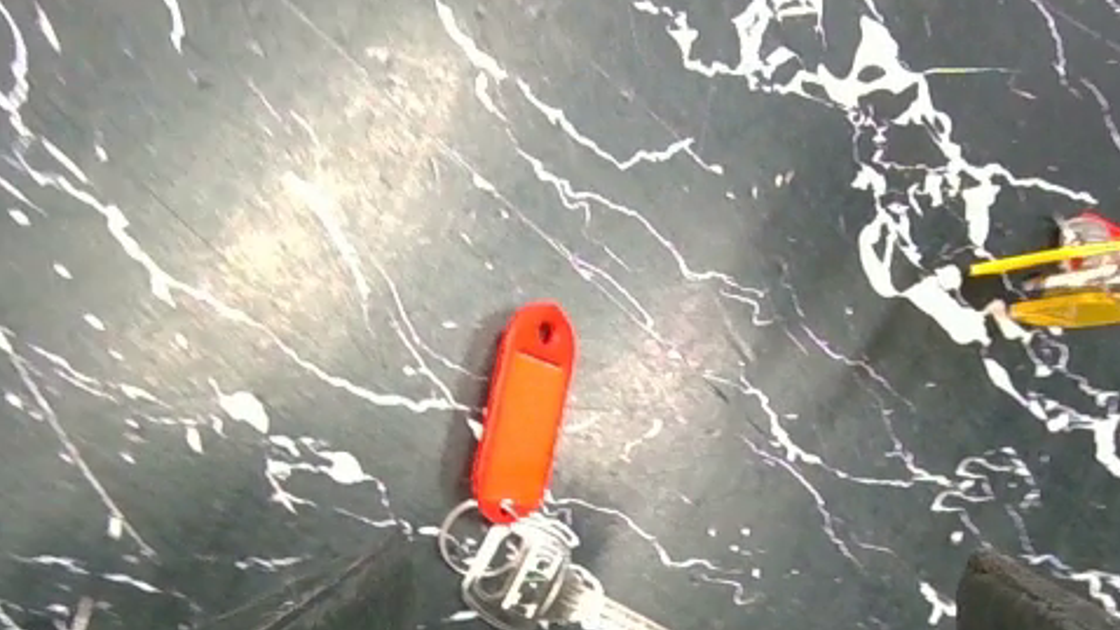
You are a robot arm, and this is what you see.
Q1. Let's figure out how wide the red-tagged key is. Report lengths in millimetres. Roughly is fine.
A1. 17

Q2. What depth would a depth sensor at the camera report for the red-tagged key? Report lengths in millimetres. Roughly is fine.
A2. 202

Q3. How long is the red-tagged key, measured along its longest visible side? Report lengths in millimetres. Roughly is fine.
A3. 50

